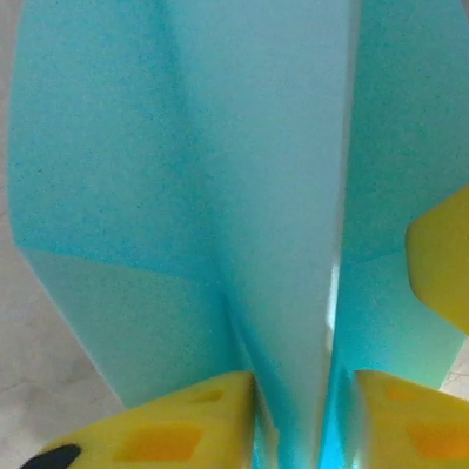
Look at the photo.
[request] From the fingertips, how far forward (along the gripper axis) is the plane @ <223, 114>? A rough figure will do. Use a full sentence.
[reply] The approach depth from the fingertips to the plane @ <223, 114> is about 3 cm.
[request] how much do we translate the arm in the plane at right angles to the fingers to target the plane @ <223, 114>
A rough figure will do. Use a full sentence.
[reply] Lining the jaws up with the plane @ <223, 114> requires a translation of 2 cm left and 5 cm up.
